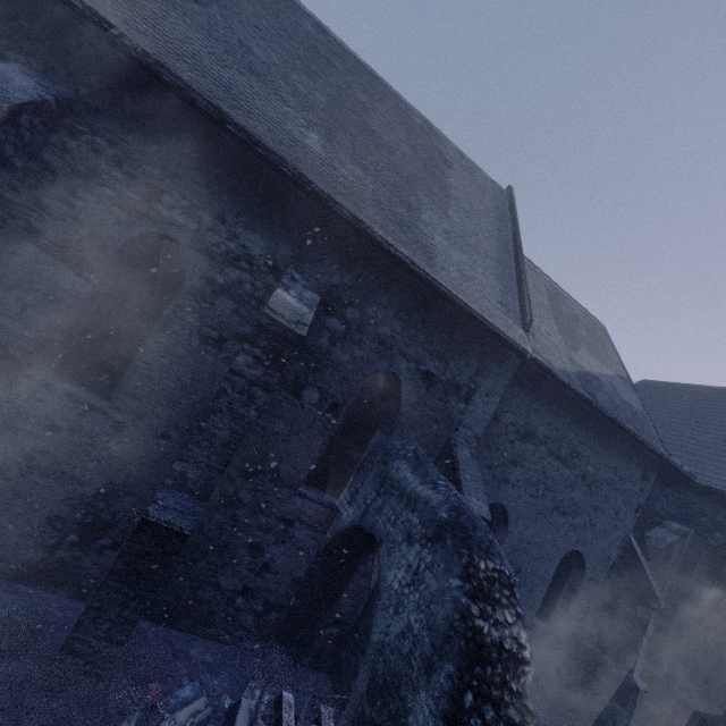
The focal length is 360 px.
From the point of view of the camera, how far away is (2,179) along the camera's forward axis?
188 inches

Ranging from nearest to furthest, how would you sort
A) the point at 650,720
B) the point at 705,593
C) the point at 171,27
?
the point at 171,27, the point at 650,720, the point at 705,593

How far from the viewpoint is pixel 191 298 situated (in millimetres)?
5656

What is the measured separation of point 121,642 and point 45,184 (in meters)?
6.01

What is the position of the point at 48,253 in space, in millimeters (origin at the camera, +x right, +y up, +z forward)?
(-4377, 1522, 5047)

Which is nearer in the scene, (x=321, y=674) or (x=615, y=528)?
(x=321, y=674)

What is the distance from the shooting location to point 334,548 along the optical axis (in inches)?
250

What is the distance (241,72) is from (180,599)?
9.02 m

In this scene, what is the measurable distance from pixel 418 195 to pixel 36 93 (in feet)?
21.4

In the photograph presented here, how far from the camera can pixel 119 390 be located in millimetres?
5398

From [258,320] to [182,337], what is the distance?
156cm

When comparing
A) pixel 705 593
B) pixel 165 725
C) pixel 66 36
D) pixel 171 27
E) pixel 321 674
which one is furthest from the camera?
pixel 705 593

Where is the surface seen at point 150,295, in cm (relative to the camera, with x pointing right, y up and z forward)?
(-340, 108, 580)

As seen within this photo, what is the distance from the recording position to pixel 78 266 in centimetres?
517

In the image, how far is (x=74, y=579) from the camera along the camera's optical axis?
5.32 metres

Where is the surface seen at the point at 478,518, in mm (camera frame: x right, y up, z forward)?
(1329, -1801, 4191)

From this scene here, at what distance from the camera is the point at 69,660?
4121 mm

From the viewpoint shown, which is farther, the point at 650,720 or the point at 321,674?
the point at 650,720

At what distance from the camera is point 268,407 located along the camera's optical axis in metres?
6.11

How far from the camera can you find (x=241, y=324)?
19.4ft

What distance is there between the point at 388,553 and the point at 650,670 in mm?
10440

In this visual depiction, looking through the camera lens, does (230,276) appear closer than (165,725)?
No

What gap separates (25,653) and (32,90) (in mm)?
6948
